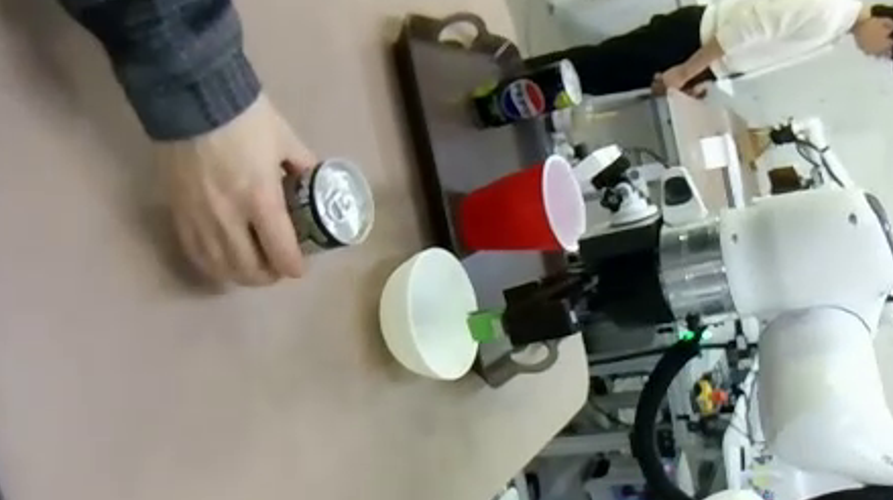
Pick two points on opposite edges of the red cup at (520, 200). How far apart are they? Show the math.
Actual span ≈ 7.9 cm
Edge pixels: (520, 170), (522, 249)
Span in pixels = √((522 - 520)² + (249 - 170)²) = 79 px
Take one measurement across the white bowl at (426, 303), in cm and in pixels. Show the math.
Actual span ≈ 10.6 cm
Edge pixels: (429, 248), (429, 377)
Span in pixels = 377 - 248 = 129 px
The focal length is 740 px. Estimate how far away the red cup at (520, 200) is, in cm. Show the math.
Distance = focal length × actual span / span in pixels = 740 × 7.9 / 79 = 74.0 cm
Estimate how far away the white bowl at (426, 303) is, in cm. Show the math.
Distance = focal length × actual span / span in pixels = 740 × 10.6 / 129 = 60.8 cm
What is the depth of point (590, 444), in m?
2.770
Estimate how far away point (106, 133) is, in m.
0.378
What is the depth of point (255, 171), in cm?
37.6
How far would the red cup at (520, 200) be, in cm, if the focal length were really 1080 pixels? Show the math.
Distance = focal length × actual span / span in pixels = 1080 × 7.9 / 79 = 108.0 cm
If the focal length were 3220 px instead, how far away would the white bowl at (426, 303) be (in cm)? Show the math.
Distance = focal length × actual span / span in pixels = 3220 × 10.6 / 129 = 264.6 cm
